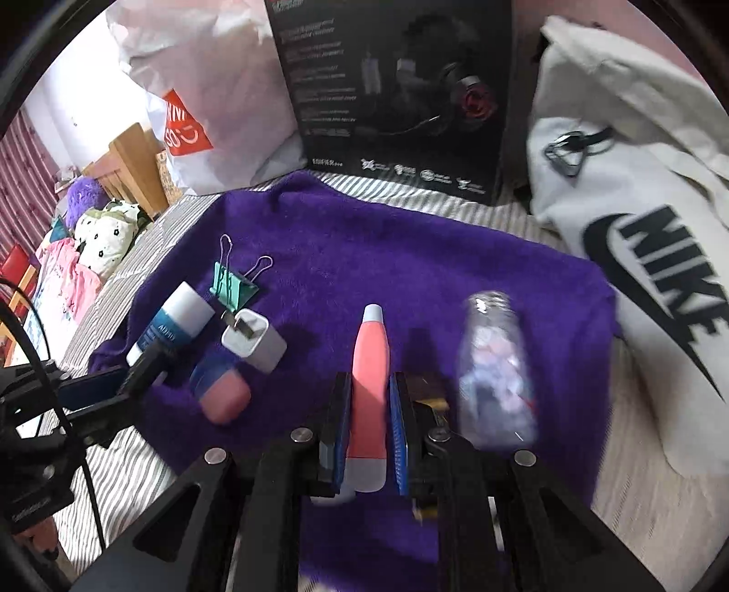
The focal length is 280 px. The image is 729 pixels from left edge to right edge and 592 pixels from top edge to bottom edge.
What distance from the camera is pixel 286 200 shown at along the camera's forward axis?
21.1cm

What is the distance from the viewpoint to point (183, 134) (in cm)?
19.9

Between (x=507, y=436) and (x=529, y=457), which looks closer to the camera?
(x=529, y=457)

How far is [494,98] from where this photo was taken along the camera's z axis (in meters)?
0.15

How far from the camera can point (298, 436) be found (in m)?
0.08

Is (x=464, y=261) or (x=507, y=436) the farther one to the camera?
(x=464, y=261)

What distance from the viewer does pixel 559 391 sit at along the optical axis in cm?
12.9

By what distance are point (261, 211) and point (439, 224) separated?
0.15 m

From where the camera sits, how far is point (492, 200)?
226 millimetres

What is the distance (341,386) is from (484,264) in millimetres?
122

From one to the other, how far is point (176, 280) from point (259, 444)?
163mm

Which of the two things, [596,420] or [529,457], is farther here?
[596,420]

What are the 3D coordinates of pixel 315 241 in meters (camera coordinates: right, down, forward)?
(-0.043, -0.054, 0.217)

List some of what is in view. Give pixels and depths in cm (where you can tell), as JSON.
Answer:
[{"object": "pink pen-shaped stick", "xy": [370, 396], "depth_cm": 11.5}, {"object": "clear bottle", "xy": [496, 373]}]

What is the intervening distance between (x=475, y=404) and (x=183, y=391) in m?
0.19

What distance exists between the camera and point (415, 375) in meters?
0.14

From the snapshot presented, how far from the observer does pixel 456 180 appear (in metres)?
0.23

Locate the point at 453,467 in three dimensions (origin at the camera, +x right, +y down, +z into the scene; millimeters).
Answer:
(22, 42, 64)
